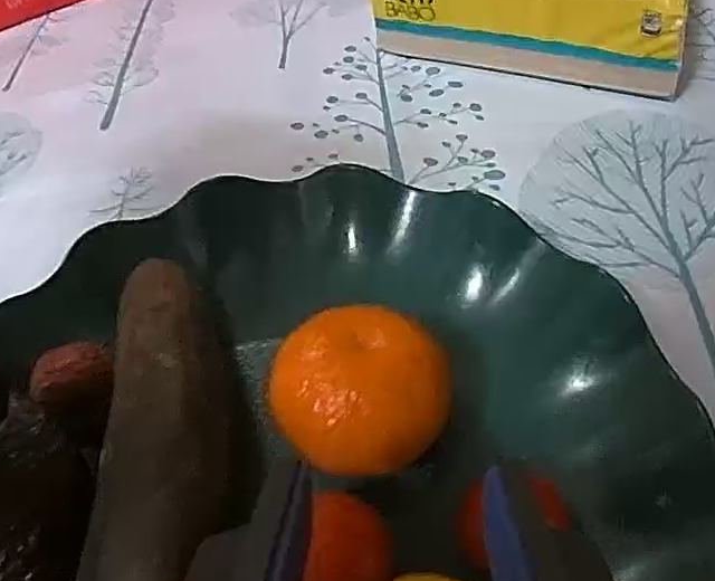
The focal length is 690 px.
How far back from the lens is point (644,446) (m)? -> 0.156 meters.
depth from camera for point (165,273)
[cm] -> 20.5 centimeters.
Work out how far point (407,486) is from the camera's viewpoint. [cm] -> 17.6 centimeters.
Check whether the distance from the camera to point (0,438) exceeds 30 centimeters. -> No.
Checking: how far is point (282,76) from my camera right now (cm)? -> 30.5 centimeters.
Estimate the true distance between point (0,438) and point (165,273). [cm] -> 7.5 centimeters.
